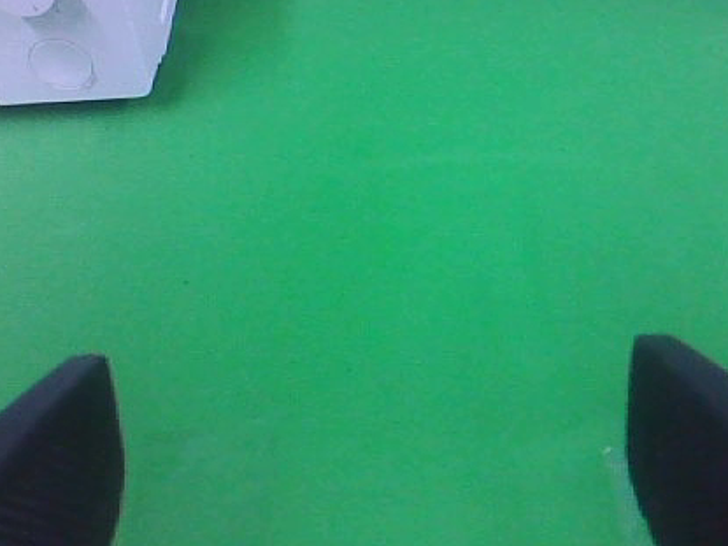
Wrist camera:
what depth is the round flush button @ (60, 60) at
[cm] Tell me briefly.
Looks like 50.2 cm.
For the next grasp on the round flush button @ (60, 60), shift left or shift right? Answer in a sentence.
That's left.
